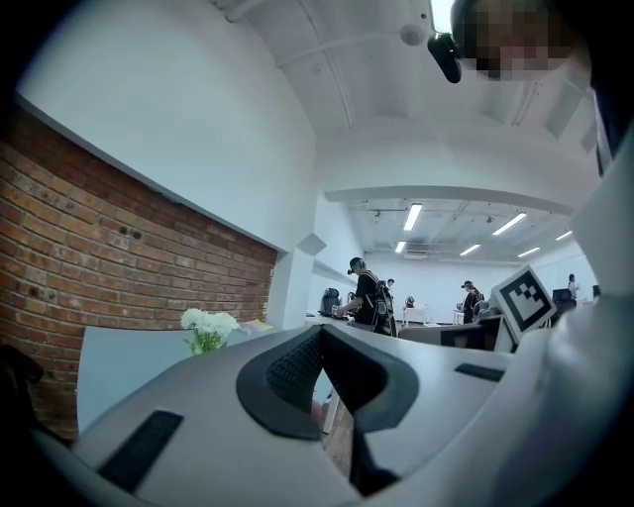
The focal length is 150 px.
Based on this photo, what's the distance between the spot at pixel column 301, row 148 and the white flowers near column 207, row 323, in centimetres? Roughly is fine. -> 177 cm
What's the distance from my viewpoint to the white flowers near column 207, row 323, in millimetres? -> 276 mm
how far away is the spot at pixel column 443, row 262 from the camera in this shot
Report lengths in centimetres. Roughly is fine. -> 452 cm
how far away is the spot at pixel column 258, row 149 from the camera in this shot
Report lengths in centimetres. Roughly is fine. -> 92 cm
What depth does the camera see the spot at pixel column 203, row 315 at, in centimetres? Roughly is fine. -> 29 cm
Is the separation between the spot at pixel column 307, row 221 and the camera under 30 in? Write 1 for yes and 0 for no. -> 0
